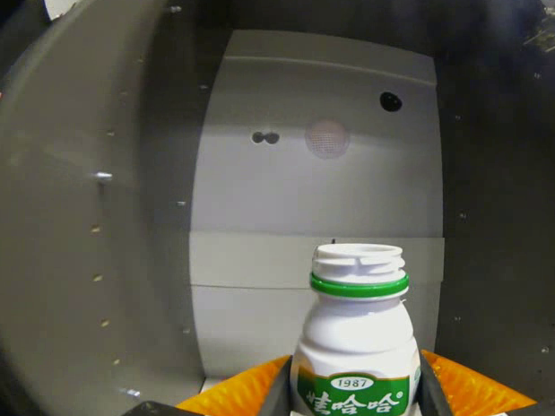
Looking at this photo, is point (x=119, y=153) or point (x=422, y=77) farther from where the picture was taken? Point (x=422, y=77).
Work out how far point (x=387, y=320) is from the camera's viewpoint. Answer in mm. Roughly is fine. Approximately 95 mm.
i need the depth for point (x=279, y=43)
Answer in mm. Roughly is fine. Approximately 393 mm.
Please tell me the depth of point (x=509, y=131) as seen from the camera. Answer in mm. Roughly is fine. Approximately 225 mm.
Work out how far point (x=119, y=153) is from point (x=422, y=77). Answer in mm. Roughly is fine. Approximately 454 mm.
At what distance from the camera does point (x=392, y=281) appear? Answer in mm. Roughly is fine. Approximately 96 mm.
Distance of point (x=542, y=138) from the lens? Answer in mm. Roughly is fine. Approximately 176 mm.
